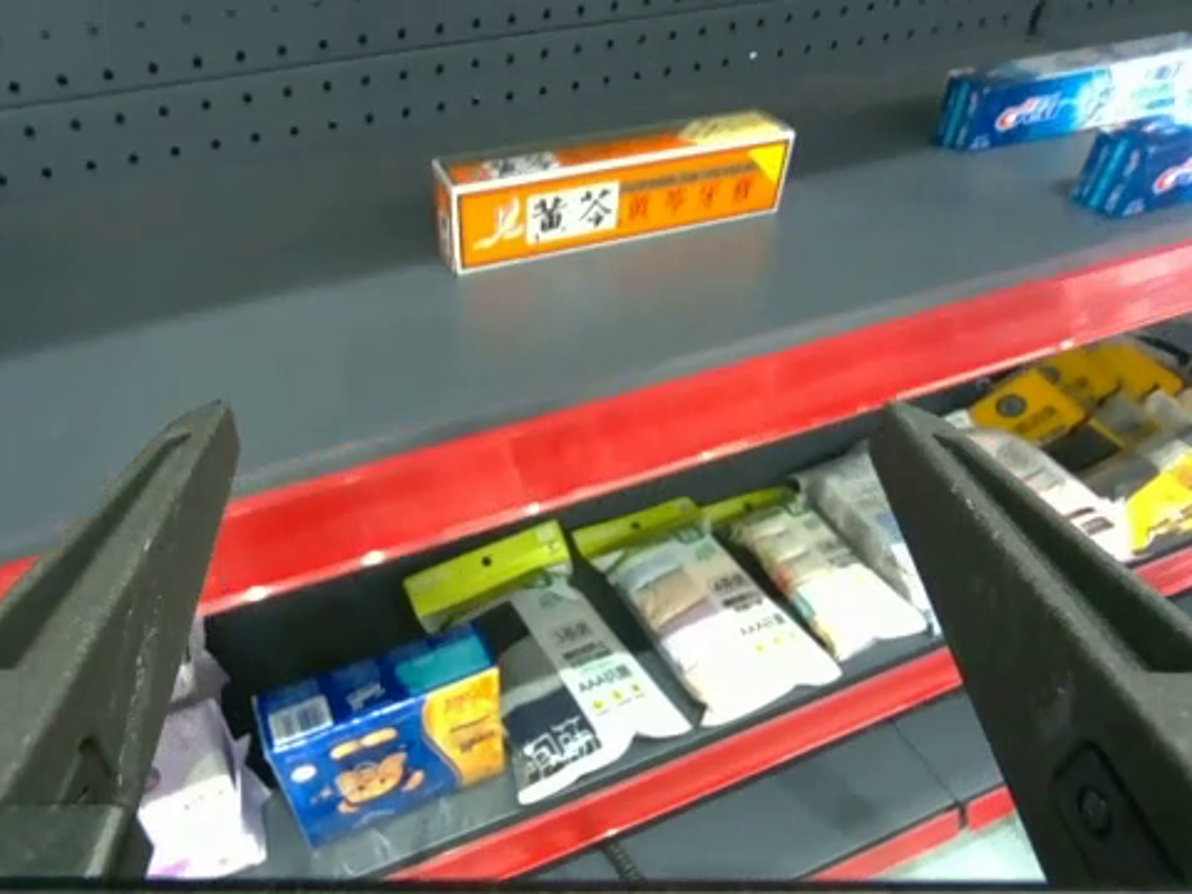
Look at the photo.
- How far from the camera would you say the orange box is? In cm, please. Tell me briefly.
- The distance from the camera to the orange box is 40 centimetres.
- How far should the jaws open to grab the orange box? In cm, please. Tell me briefly.
- For the orange box, the width is 5 centimetres.
